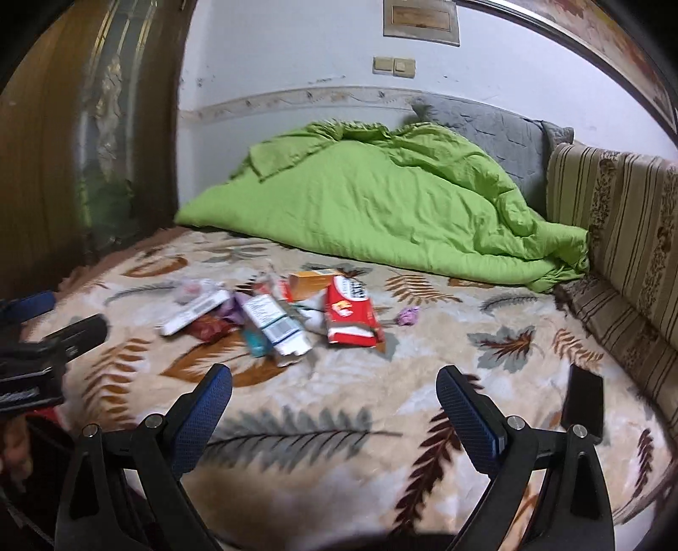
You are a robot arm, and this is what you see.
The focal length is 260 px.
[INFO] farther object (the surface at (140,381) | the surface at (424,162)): the surface at (424,162)
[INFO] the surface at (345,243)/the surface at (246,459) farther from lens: the surface at (345,243)
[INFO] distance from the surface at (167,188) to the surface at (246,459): 132.3 cm
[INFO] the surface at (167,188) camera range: 103.4 cm
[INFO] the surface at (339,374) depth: 29.1 cm
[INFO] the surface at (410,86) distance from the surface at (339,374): 107.0 cm
